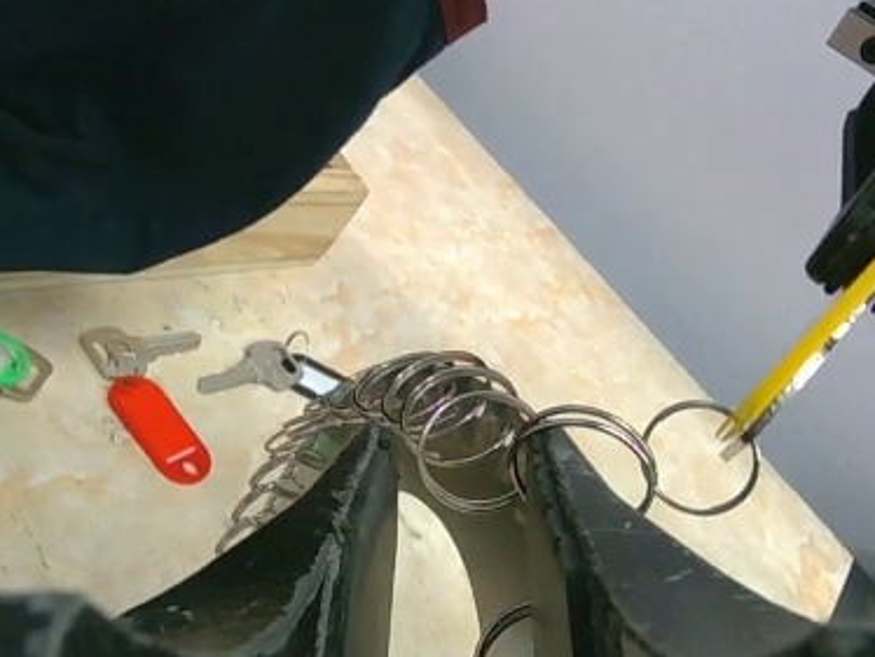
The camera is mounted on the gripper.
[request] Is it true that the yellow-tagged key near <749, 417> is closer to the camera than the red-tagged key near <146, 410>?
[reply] yes
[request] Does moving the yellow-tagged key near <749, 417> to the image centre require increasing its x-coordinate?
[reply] no
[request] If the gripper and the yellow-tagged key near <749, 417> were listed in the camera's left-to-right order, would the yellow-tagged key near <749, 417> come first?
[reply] no
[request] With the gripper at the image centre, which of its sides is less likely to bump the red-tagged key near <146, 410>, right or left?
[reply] right
